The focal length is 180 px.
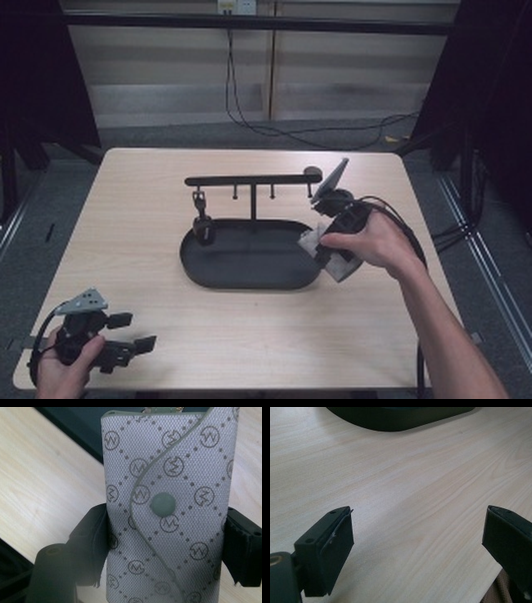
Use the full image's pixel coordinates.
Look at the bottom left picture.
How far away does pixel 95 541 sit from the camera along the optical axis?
0.234 ft

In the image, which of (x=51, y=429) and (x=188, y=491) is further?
(x=51, y=429)

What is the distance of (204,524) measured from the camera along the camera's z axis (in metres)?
0.074

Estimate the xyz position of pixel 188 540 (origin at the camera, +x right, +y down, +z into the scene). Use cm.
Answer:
(2.5, 1.6, 7.6)

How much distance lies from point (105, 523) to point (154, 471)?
1.33 inches

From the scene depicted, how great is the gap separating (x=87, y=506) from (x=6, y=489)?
0.372 feet

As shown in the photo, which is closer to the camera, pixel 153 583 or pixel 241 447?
pixel 153 583

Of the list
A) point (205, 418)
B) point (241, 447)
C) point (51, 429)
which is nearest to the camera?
point (205, 418)

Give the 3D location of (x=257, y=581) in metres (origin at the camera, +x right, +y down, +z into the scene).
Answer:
(0.051, 0.031, 0.068)

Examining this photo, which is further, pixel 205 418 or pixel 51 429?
pixel 51 429

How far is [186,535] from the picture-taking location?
7.6 cm

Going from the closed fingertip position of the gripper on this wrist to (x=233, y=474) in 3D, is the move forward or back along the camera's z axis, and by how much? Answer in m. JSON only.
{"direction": "forward", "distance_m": 0.078}

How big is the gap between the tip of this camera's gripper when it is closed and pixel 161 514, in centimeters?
3.7

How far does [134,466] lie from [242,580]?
0.065m

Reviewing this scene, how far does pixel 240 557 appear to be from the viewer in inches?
2.74

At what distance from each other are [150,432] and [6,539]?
27.6 cm

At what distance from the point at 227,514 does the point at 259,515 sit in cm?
15.6

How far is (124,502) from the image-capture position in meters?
0.078

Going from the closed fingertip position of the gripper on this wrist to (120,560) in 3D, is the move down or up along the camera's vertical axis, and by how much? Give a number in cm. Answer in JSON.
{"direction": "down", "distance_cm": 2.0}

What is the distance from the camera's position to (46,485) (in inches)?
9.19

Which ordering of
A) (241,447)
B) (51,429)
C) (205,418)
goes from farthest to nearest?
(51,429)
(241,447)
(205,418)

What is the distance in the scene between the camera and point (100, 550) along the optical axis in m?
0.077

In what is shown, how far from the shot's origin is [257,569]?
0.066 meters

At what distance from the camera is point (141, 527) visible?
0.256 feet

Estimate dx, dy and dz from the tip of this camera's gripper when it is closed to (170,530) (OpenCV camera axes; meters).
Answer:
(0.000, 0.005, -0.035)

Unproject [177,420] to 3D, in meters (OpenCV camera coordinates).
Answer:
(0.018, -0.032, 0.067)

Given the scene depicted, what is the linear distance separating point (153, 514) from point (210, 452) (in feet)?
0.111
